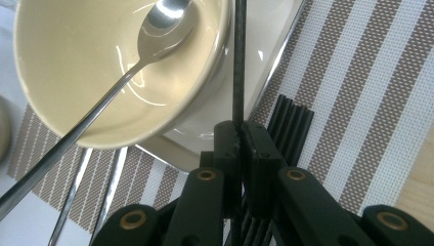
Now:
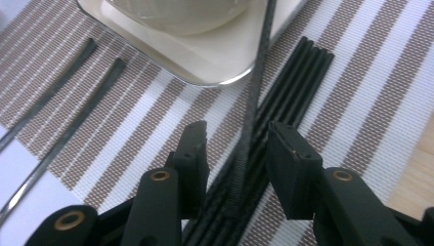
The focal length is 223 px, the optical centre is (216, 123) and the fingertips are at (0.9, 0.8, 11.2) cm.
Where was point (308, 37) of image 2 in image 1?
[285, 95]
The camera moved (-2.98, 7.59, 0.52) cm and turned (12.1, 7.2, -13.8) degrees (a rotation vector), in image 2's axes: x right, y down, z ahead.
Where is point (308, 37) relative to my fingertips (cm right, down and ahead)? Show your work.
Match in image 1: (285, 95)
Lens distortion: small
Without the rotation = (285, 95) rotated by (-12.1, -7.2, 13.8) degrees = (255, 156)
Shift in y = 156 − 37 = 119 px
Pixels from centre = 156 − 123 = 33 px
Depth = (focal length × move down − pixels from centre × move ahead) ÷ shift = (223 × 7.59 − 33 × 0.52) ÷ 119 = (1692.57 − 17.16) ÷ 119 = 1675.41 ÷ 119 = 14.1 cm
Right of the camera ≈ 5.9 cm
Down from the camera ≈ -5.5 cm
Offset = (right, down, depth) − fingertips = (5.9, -5.5, 14.1) − (0.9, 0.8, 11.2) = (5.0, -6.3, 2.9) cm
Between the fingers? no
